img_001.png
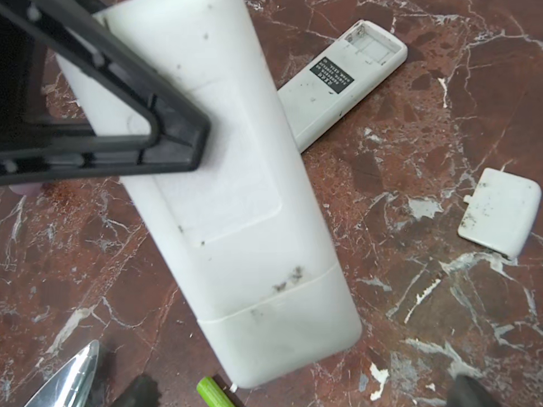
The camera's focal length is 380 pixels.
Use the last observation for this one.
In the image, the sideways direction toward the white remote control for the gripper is right.
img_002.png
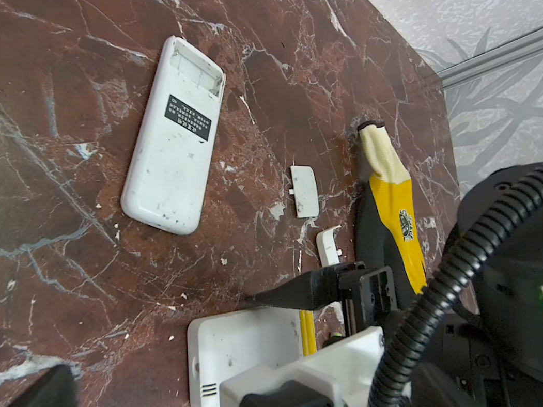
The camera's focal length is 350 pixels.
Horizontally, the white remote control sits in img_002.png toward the left.
